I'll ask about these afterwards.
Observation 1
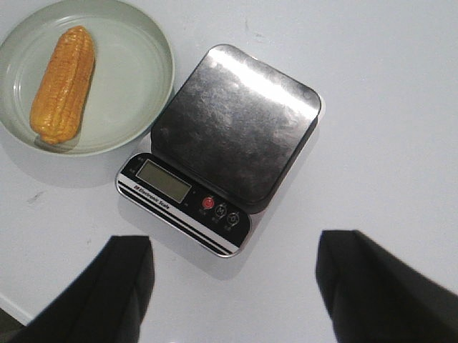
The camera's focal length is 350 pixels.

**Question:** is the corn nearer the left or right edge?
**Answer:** Left

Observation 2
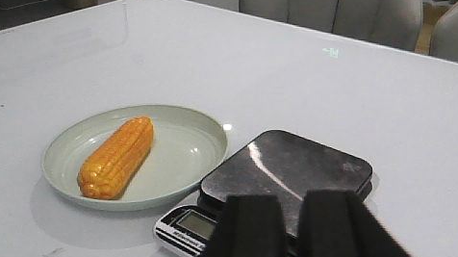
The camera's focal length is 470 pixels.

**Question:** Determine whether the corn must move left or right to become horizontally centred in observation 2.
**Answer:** Right

